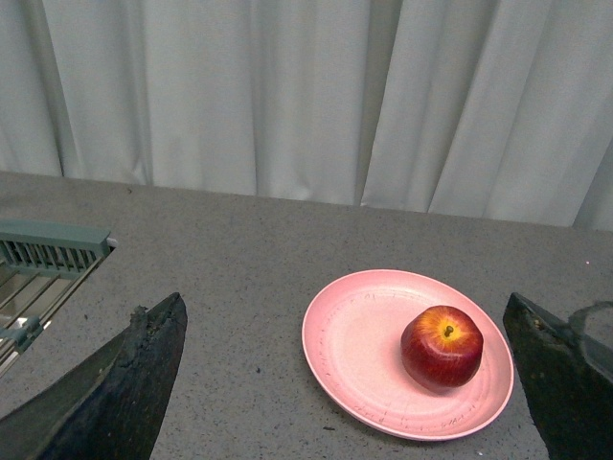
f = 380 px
What depth would a depth sensor at the camera report for the plate @ (353, 346)? Round it.
The range from the camera to the plate @ (353, 346) is 0.44 metres.
Let me know the depth of the point at (381, 371). Round it.
The camera depth at the point at (381, 371) is 0.41 metres.
How much farther into the scene does the point at (262, 199) lie than the point at (149, 31)? Round it.
Taking the point at (149, 31) as the reference, the point at (262, 199) is farther away by 0.14 metres.
Estimate the distance from the camera to the point at (588, 68). Round it.
The camera is separated from the point at (588, 68) by 0.56 metres.
Can you tell how far the point at (315, 287) is from the camera? Round it.
The camera's distance to the point at (315, 287) comes out to 0.53 metres.
What is the distance between the camera and the point at (574, 169)? Round it.
The point at (574, 169) lies at roughly 0.65 metres from the camera.
